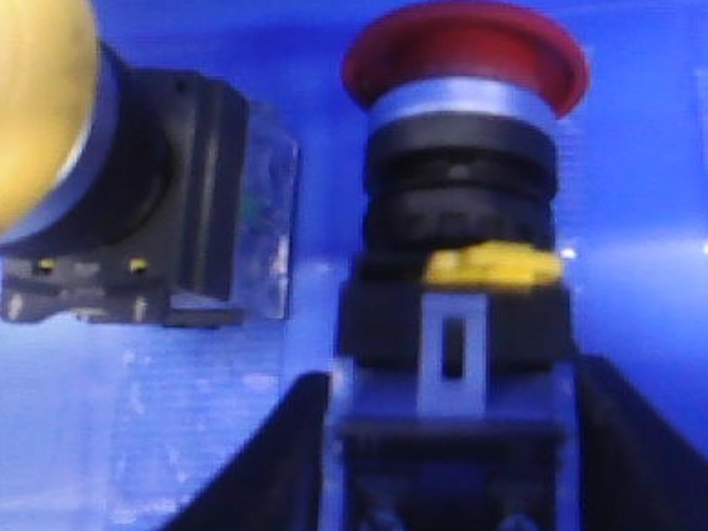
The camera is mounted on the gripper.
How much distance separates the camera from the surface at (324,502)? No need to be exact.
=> roughly 100mm
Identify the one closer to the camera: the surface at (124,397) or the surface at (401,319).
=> the surface at (401,319)
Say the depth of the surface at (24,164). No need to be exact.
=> roughly 89mm
